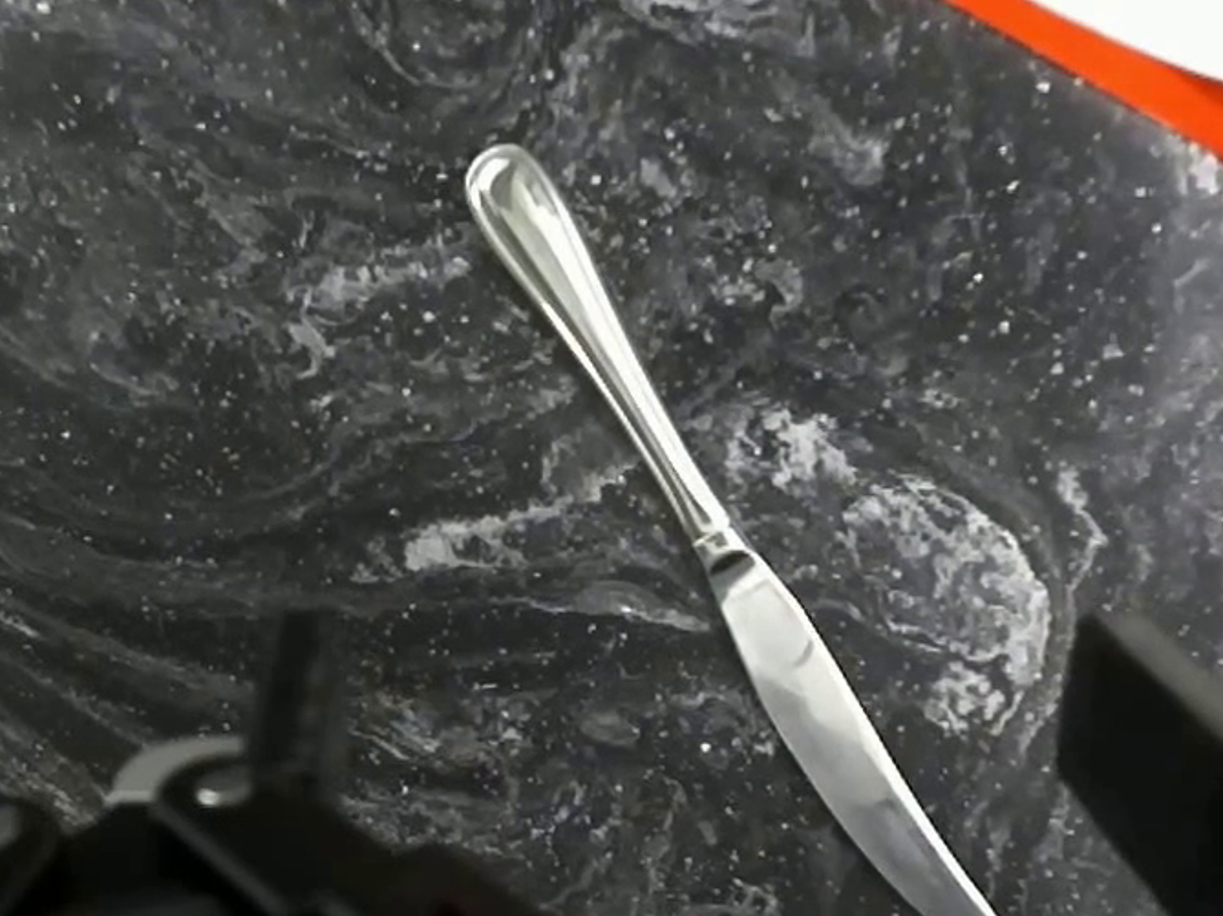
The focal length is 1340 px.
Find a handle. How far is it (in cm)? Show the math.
Position in the image: (510, 191)
Opposite edges: (485, 150), (704, 534)
Size in the image = √((704 − 485)² + (534 − 150)²) = 442 px
True size ≈ 10.7 cm
Distance = focal length × true size / size in the image = 1340 × 10.7 / 442 = 32.4 cm
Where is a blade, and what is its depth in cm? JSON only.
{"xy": [810, 702], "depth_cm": 33.2}
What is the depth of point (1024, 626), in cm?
32.2
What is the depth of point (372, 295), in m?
0.34
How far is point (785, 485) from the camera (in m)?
0.33
